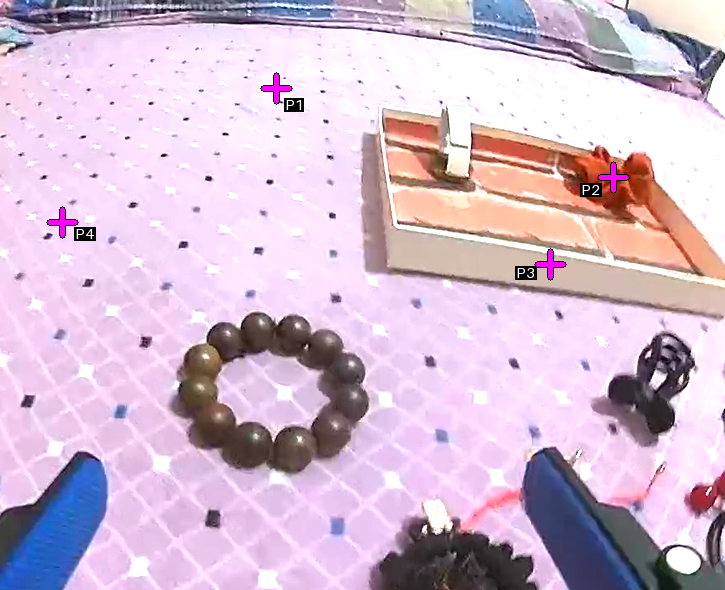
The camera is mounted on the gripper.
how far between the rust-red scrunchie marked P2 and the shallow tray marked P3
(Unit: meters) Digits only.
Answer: 0.227
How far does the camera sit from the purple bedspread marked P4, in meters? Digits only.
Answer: 0.343
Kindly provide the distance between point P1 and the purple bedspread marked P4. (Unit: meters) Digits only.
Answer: 0.379
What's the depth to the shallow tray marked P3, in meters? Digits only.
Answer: 0.349
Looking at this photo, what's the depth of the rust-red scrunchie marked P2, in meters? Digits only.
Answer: 0.495
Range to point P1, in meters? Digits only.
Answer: 0.630
